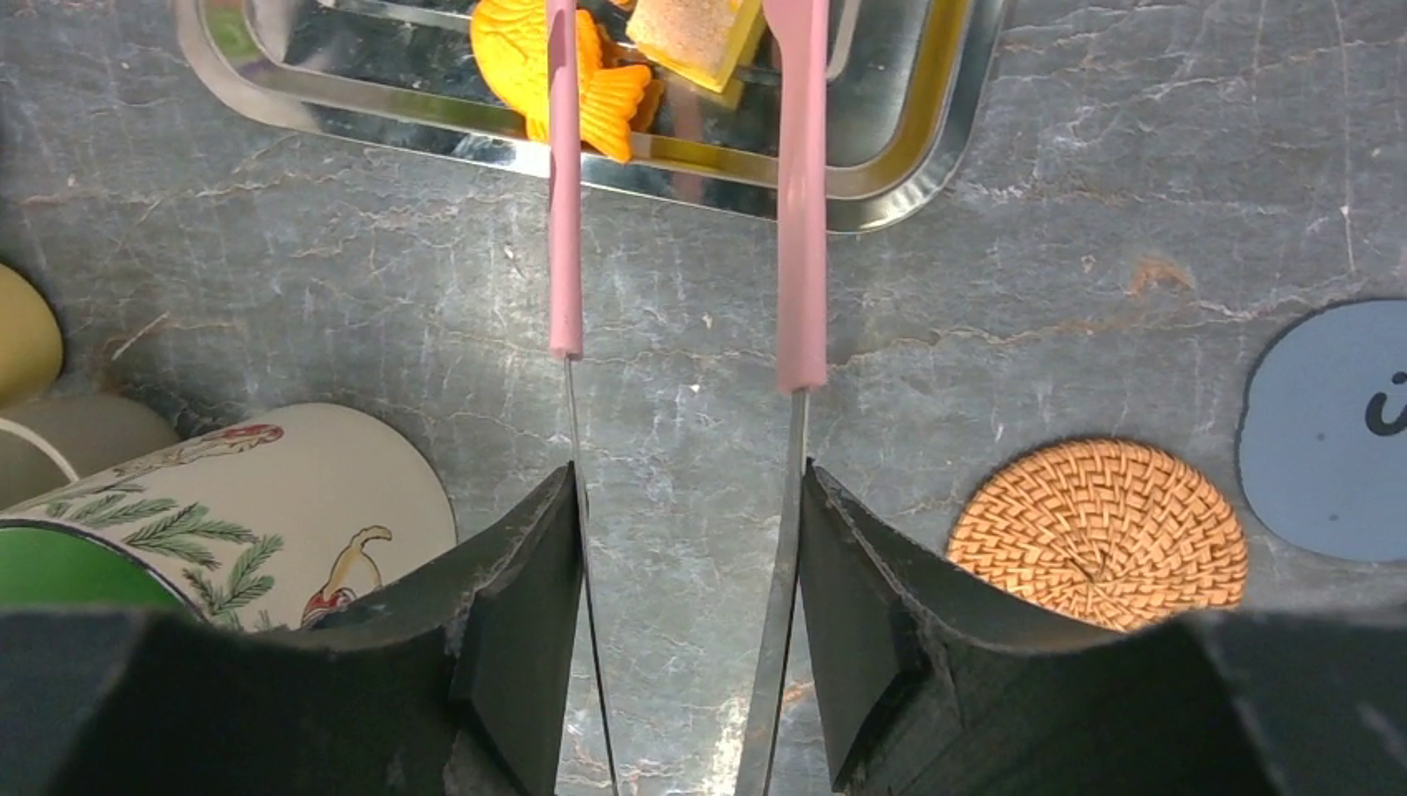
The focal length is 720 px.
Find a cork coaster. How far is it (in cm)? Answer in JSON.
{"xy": [1097, 529], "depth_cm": 24.4}
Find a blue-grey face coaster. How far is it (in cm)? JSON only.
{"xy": [1321, 451], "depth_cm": 23.1}
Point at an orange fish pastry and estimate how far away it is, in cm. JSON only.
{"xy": [623, 78], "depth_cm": 21.5}
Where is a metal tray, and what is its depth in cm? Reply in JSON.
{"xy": [354, 70], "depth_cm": 23.9}
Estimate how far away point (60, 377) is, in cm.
28.5
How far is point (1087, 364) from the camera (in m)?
0.23
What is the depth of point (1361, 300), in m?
0.22
